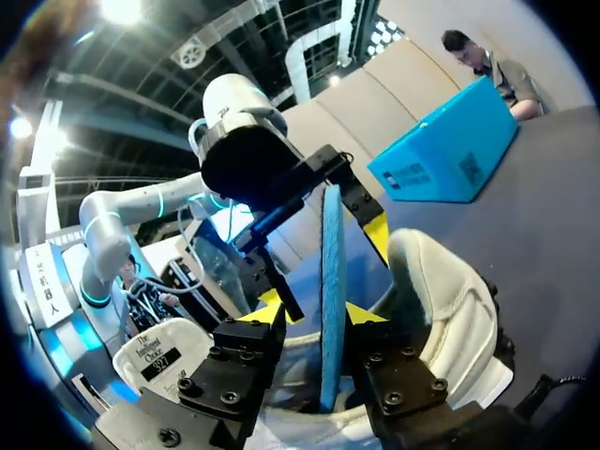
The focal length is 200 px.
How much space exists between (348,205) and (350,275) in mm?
283

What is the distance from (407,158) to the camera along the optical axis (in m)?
0.336

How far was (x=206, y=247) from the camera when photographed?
232.3 centimetres

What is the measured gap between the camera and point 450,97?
5.009ft

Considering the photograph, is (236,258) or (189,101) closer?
(236,258)

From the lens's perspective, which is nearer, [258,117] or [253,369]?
[253,369]

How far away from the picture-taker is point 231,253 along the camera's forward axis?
2.389 m

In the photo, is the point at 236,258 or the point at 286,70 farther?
the point at 286,70

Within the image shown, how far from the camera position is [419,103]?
1.768 m

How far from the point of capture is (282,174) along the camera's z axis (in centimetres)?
16.3

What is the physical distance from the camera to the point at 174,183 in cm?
50.8

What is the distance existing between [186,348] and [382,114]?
2.490 m

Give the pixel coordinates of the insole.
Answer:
[331,281]

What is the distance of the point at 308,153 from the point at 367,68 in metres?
1.480

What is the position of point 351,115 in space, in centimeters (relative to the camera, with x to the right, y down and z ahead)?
(43.1, -131.2, 195.7)

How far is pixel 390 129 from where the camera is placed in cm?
195.1

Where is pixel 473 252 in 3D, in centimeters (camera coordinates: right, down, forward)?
(18.6, 2.6, 17.2)

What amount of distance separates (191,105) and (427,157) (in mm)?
5232
